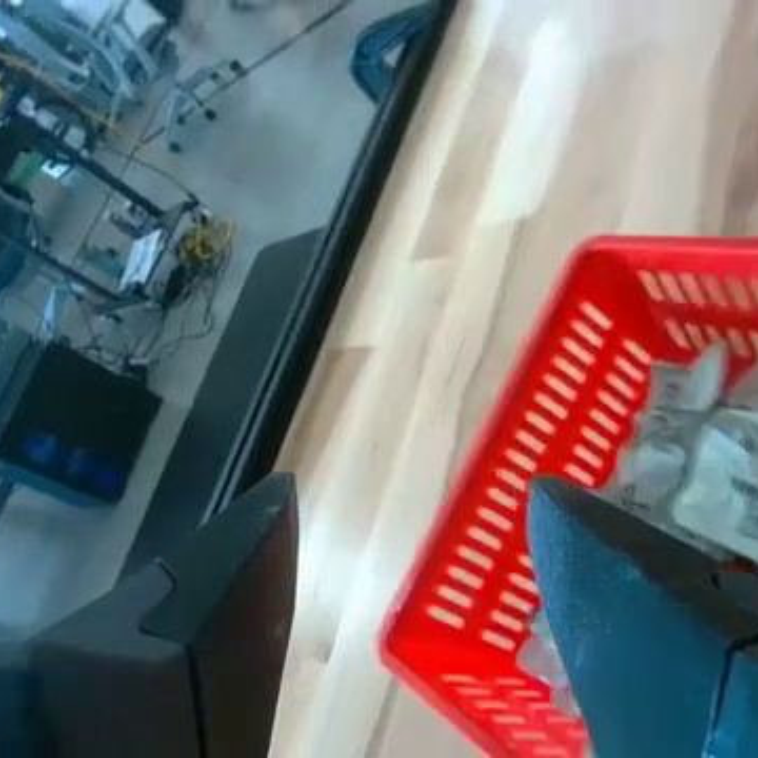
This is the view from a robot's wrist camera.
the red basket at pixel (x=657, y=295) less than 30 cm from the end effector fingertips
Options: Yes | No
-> Yes
